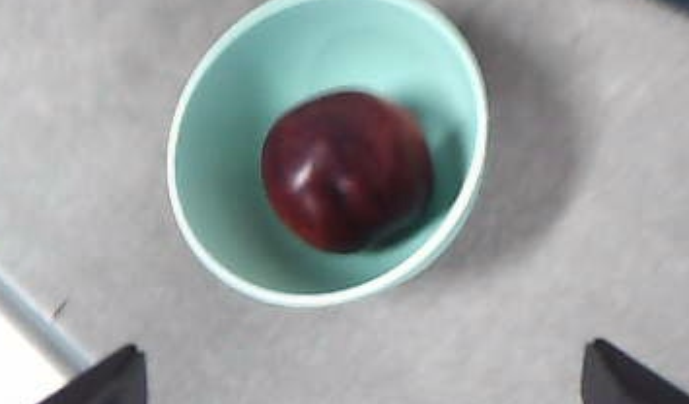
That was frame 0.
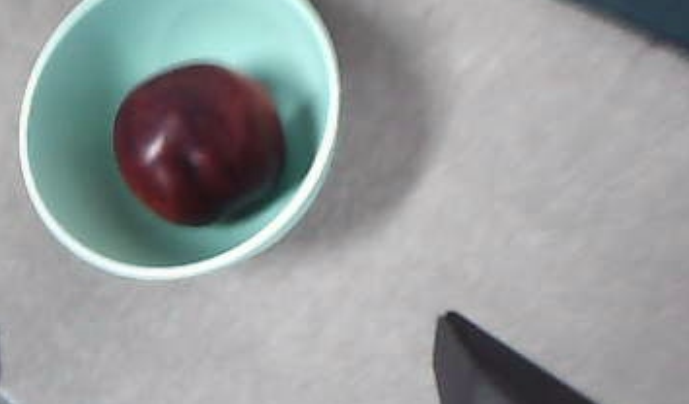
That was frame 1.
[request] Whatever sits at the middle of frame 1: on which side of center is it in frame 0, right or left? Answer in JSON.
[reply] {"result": "right"}
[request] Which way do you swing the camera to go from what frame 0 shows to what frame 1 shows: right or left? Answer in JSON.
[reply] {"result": "right"}
